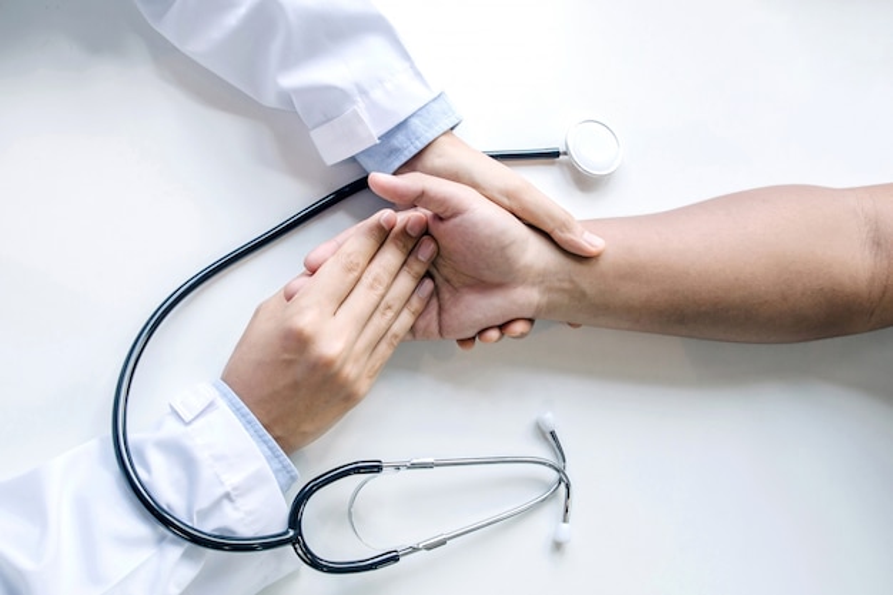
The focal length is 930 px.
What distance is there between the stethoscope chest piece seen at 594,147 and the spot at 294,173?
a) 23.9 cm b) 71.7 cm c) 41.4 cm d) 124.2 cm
a
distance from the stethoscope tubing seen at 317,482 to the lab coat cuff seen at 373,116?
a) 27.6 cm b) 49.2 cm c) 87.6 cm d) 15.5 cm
a
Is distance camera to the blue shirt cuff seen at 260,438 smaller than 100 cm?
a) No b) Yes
b
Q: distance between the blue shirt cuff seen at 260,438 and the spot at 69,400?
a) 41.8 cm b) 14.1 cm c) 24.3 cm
b
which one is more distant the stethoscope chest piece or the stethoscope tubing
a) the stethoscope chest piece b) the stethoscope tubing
a
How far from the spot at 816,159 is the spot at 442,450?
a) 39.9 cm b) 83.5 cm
a
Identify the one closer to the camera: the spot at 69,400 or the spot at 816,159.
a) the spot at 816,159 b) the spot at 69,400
b
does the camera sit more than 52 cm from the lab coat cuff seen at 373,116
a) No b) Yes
b
